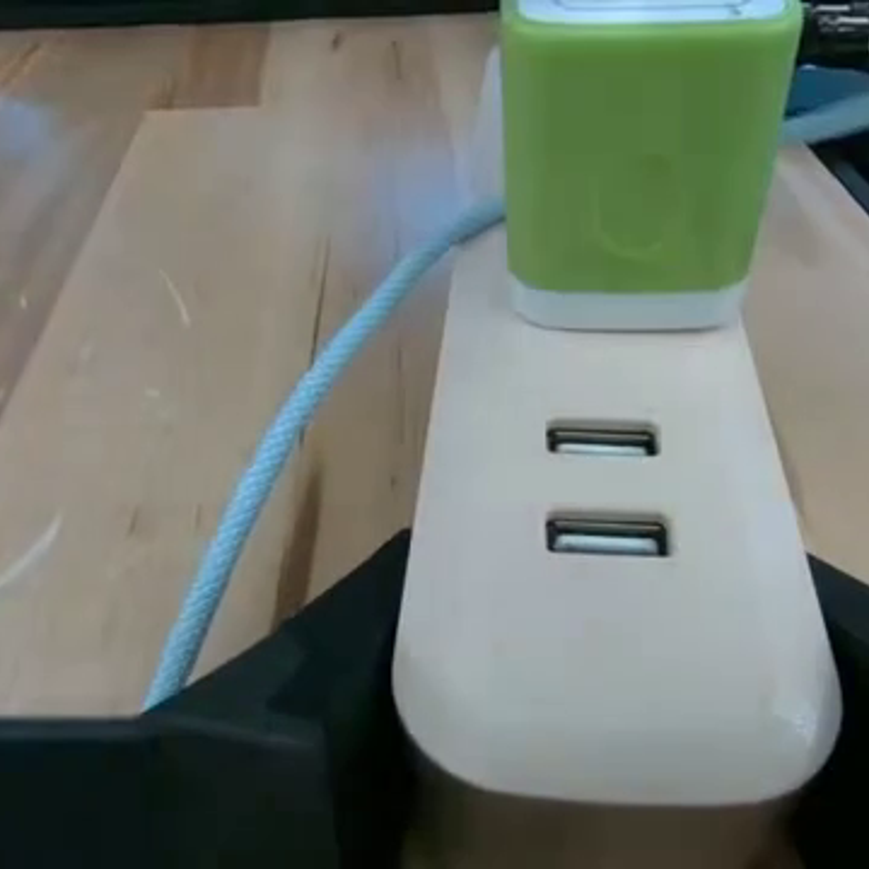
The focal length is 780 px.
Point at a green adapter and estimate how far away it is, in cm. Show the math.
Pixel: (645, 146)
Opposite edges: (505, 165), (771, 165)
Size in the image = 771 − 505 = 266 px
True size ≈ 3.4 cm
Distance from the camera = focal length × true size ÷ size in the image = 780 × 3.4 ÷ 266 = 10.0 cm
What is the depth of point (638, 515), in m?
0.09
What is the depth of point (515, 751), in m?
0.07
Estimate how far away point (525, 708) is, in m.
0.07
